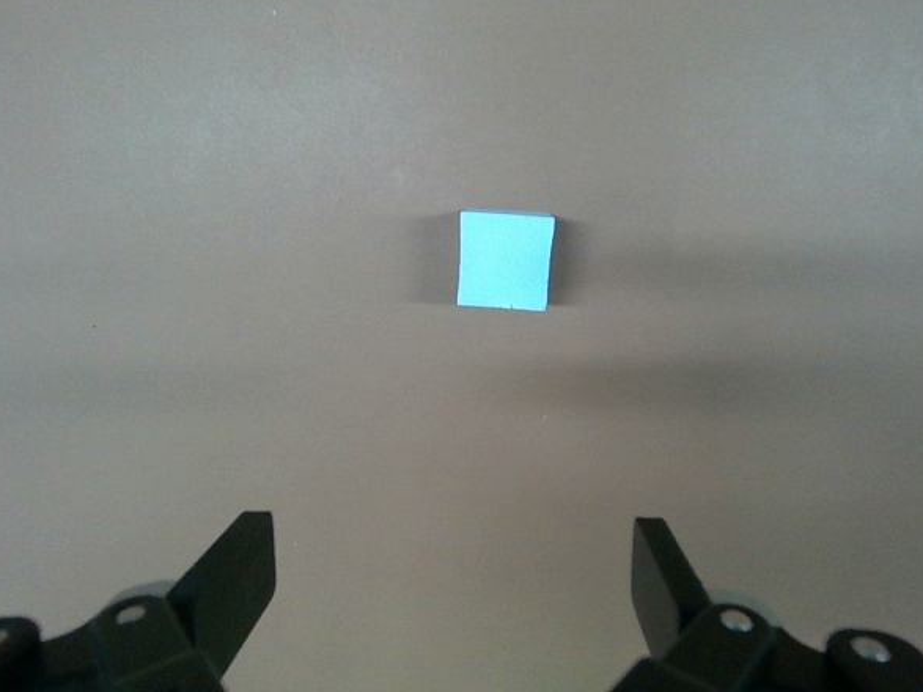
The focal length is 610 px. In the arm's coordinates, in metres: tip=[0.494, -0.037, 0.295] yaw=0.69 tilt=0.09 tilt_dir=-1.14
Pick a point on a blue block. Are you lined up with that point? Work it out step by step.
Blue block: at (507, 247)
Where the gripper would land: (488, 333)
Offset right in the picture ≈ 0.016 m
Offset up in the picture ≈ 0.068 m
Picture right, in the arm's axes = (cos(yaw), sin(yaw)) = (cos(0.69), sin(0.69)) = (0.771, 0.637)
Picture up, in the arm's axes = (-sin(yaw), cos(yaw)) = (-0.637, 0.771)
Move = offset right · picture right + offset up · picture up = 0.016 · (0.771, 0.637) + 0.068 · (-0.637, 0.771) = (-0.031, 0.063) m
New position = tip + move = (0.494, -0.037) + (-0.031, 0.063) = (0.463, 0.026) m
Distance to move = √((-0.031)² + 0.063²) = 0.070 m
Lined up (within 0.02 m)? 0.070 ≥ 0.02, so no
